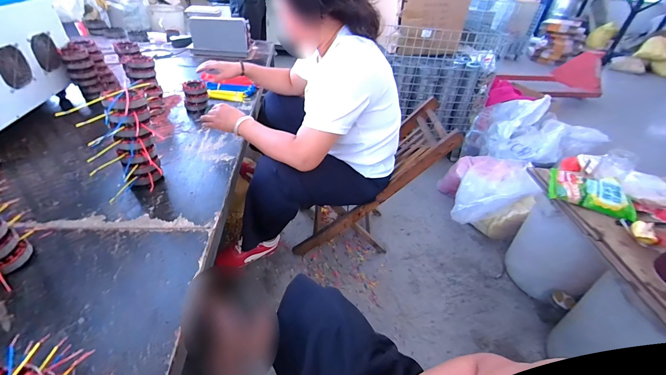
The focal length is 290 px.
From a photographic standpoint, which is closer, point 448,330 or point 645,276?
point 645,276

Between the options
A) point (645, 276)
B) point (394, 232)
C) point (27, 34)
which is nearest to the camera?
point (645, 276)

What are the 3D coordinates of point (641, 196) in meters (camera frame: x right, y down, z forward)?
(1.028, 0.029, 0.978)

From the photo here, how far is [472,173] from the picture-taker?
1.474 metres

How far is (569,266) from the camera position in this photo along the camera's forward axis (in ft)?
3.470

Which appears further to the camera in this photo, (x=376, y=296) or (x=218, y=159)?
(x=376, y=296)

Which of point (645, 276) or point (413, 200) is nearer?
point (645, 276)

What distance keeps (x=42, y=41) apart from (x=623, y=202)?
1918mm

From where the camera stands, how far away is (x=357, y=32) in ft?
2.577

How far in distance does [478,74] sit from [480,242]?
0.925 meters

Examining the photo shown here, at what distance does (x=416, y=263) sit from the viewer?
1.318 m

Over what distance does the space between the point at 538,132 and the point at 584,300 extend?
0.999m

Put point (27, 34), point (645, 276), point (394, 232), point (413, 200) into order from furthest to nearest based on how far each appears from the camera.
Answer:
point (413, 200) > point (394, 232) > point (27, 34) > point (645, 276)

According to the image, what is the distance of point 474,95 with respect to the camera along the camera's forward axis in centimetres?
169.8

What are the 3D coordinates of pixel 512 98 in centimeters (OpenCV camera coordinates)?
(108.1, -53.6, 177.0)

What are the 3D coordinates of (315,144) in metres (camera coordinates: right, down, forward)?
(-0.047, -0.112, 0.769)

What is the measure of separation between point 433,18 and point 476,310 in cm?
148.6

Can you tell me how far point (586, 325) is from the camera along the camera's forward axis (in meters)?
0.901

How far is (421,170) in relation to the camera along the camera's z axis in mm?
1033

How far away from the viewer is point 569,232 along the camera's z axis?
100.7 centimetres

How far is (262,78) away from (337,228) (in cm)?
67.2

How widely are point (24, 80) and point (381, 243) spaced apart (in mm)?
1391

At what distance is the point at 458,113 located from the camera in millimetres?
1762
